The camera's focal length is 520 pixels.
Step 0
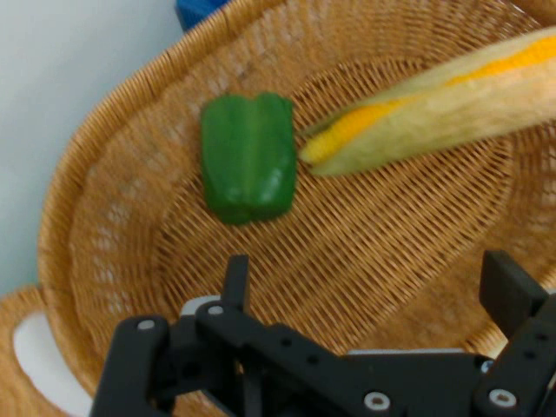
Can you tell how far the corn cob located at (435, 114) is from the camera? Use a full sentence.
The corn cob located at (435, 114) lies at roughly 314 millimetres from the camera.
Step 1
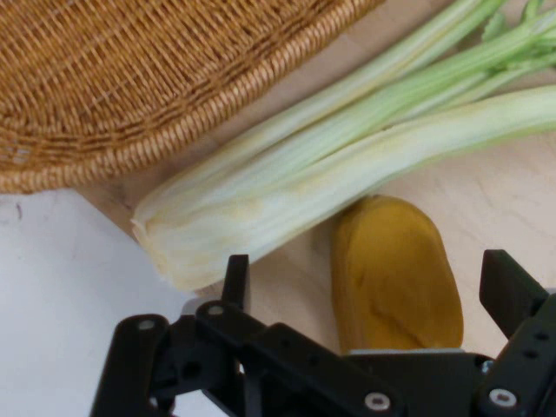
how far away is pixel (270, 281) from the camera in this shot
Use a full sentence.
The camera is separated from pixel (270, 281) by 266 millimetres.
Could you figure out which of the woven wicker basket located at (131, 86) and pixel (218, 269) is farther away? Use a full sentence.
Between the woven wicker basket located at (131, 86) and pixel (218, 269), the more distant from the lens is the woven wicker basket located at (131, 86).
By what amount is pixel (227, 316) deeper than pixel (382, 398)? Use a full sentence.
Measured from the camera, pixel (227, 316) sits behind pixel (382, 398) by 39 millimetres.
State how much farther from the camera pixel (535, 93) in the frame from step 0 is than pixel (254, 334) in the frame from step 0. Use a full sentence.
Relative to pixel (254, 334) in the frame from step 0, pixel (535, 93) in the frame from step 0 is further back by 180 millimetres.
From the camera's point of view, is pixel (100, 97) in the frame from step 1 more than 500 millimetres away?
No
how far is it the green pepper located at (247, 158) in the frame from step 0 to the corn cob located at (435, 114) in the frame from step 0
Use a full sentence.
From the green pepper located at (247, 158) in the frame from step 0 to the corn cob located at (435, 114) in the frame from step 0 it is 114 millimetres.
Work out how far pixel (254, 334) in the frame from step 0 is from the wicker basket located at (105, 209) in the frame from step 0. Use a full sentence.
Measured in 3D, the distance from pixel (254, 334) in the frame from step 0 to the wicker basket located at (105, 209) in the frame from step 0 is 251 millimetres.
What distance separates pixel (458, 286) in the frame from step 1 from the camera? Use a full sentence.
Pixel (458, 286) in the frame from step 1 sits 271 millimetres from the camera.
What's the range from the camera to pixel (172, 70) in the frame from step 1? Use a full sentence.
In camera coordinates, pixel (172, 70) in the frame from step 1 has a depth of 287 millimetres.
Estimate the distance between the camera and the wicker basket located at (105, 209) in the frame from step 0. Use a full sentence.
The camera sees the wicker basket located at (105, 209) in the frame from step 0 at a depth of 345 millimetres.
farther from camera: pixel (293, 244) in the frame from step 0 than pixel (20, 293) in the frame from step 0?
Yes
